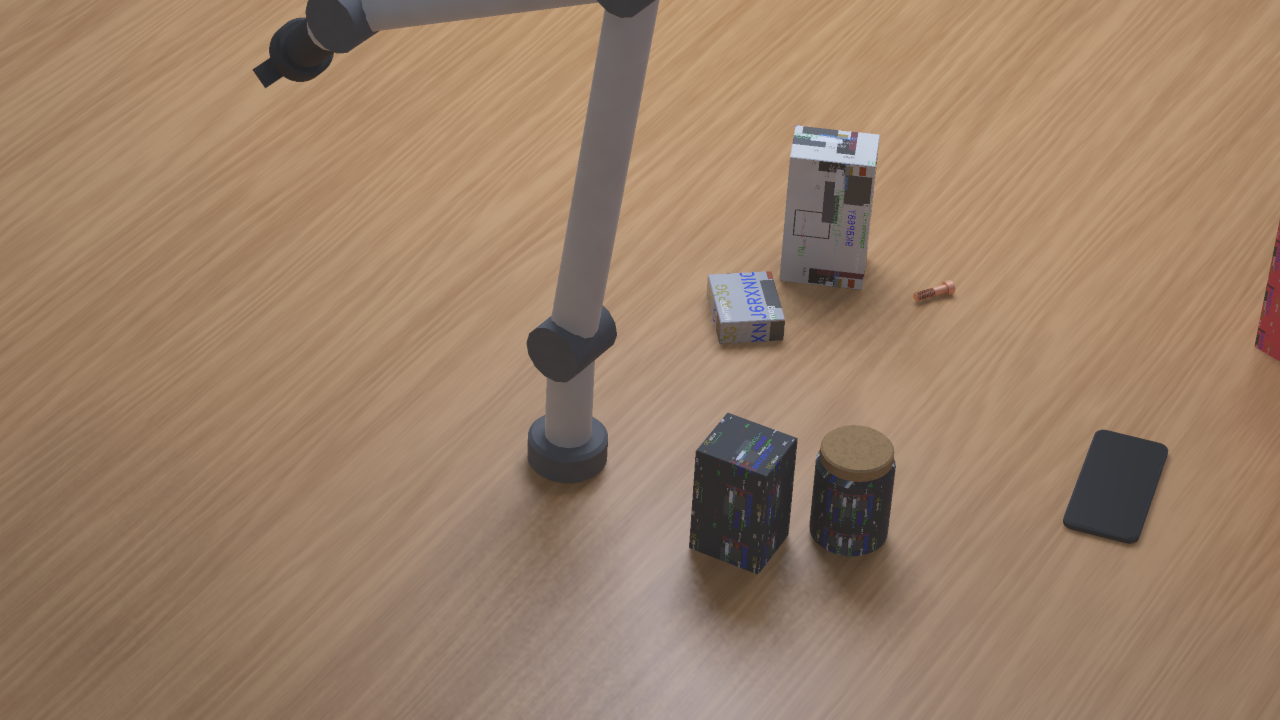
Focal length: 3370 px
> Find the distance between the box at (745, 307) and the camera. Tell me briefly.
355 cm.
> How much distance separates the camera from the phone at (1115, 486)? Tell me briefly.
Close to 338 cm.
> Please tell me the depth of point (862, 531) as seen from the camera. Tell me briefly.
Point (862, 531) sits about 327 cm away.
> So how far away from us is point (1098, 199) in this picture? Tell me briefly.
378 cm.
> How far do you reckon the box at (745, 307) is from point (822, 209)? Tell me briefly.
About 13 cm, straight-line.
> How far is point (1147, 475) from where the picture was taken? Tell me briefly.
Roughly 340 cm from the viewpoint.
